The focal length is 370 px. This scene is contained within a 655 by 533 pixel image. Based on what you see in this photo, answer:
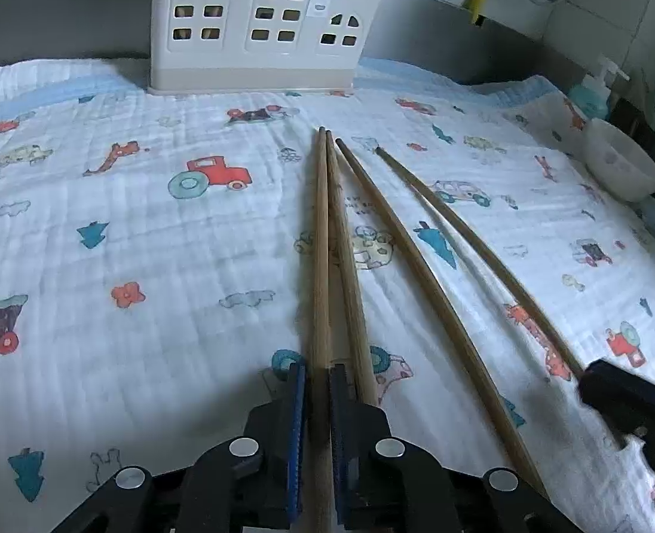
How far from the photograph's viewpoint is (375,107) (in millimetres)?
307

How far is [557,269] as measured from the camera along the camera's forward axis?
20.9 cm

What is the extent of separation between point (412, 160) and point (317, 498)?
0.729 feet

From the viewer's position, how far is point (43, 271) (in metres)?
0.126

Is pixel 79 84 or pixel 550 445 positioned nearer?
pixel 550 445

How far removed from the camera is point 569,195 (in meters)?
0.297

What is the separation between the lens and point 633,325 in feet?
0.636

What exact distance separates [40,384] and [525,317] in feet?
0.719

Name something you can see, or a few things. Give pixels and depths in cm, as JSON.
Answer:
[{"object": "white utensil holder", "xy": [256, 45], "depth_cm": 25.2}]

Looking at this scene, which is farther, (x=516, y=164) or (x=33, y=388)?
(x=516, y=164)

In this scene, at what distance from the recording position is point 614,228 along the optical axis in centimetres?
28.6

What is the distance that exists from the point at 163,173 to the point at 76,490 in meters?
0.161

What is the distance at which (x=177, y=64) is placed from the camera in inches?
9.44

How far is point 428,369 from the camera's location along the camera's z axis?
0.456 ft

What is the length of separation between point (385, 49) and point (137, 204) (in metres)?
0.371

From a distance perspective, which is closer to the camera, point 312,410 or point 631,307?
point 312,410

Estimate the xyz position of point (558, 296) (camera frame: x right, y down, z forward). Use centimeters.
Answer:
(14.0, 1.7, 19.1)

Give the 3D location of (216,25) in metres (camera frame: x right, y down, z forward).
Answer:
(-0.082, -0.183, 0.225)
